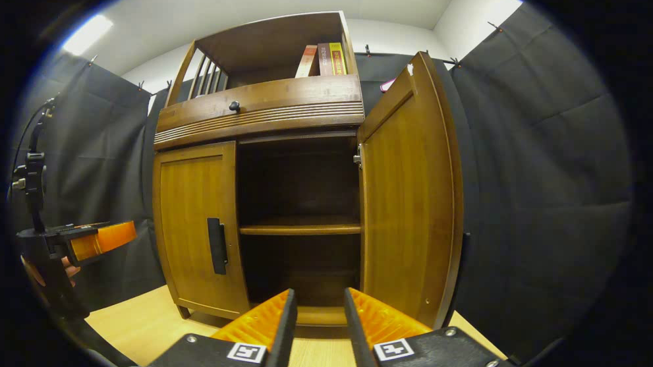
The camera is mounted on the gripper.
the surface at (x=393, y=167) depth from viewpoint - 25.8 cm
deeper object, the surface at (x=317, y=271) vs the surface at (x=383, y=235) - The surface at (x=317, y=271)
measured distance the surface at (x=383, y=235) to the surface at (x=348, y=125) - 27.5 cm
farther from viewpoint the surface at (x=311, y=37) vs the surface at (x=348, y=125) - The surface at (x=311, y=37)
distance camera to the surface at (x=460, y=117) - 95.8 cm
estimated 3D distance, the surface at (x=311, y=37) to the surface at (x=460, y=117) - 89.7 cm
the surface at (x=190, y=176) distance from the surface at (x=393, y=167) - 47.7 cm
